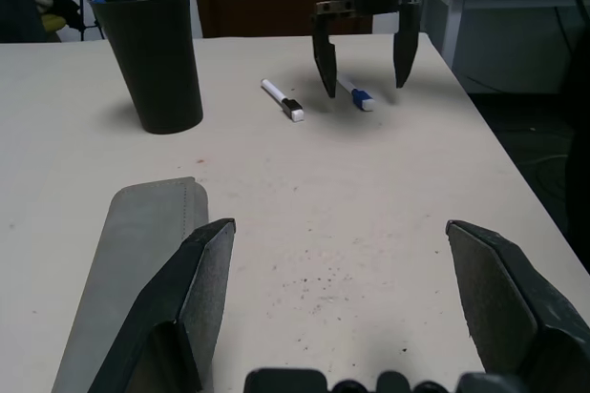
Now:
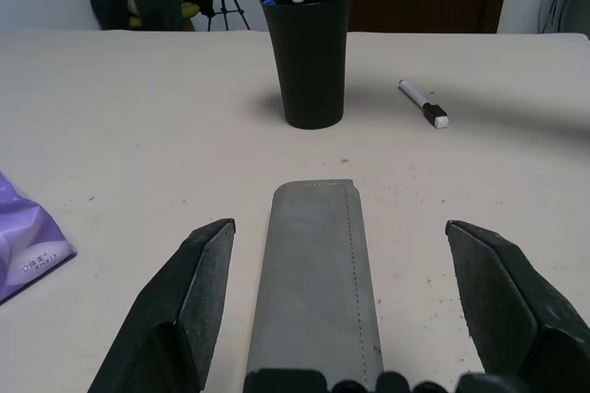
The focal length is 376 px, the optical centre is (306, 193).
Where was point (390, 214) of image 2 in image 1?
[242, 208]
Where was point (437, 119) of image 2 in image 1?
[294, 113]
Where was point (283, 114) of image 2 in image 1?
[138, 121]
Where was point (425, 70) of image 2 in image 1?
[288, 69]
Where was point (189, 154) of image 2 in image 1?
[24, 172]
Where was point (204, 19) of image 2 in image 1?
[75, 33]
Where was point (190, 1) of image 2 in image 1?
[53, 13]
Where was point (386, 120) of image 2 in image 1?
[246, 118]
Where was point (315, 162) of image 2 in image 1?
[169, 166]
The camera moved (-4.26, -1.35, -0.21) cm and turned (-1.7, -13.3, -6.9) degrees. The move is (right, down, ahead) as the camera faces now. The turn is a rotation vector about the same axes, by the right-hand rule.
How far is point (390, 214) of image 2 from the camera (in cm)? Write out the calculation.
In image 1: (242, 208)
Lens distortion: small
Corrected for the turn = (242, 208) rotated by (1.7, 13.3, 6.9) degrees = (329, 194)
Disparity in x = 329 - 390 = -61 px
Pixels from centre = 329 - 306 = 23 px
Depth = (focal length * move right - pixels from centre * move ahead) / disparity = (376 * (-4.26) - 23 * (-0.21)) / (-61) = (-1601.76 - (-4.83)) / (-61) = -1596.93 / (-61) = 26.2 cm
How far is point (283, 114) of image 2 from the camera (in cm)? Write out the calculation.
In image 1: (138, 121)
Lens distortion: small
Corrected for the turn = (138, 121) rotated by (1.7, 13.3, 6.9) degrees = (243, 101)
Disparity in x = 243 - 283 = -40 px
Pixels from centre = 243 - 306 = -63 px
Depth = (focal length * move right - pixels from centre * move ahead) / disparity = (376 * (-4.26) - (-63) * (-0.21)) / (-40) = (-1601.76 - 13.23) / (-40) = -1614.99 / (-40) = 40.4 cm
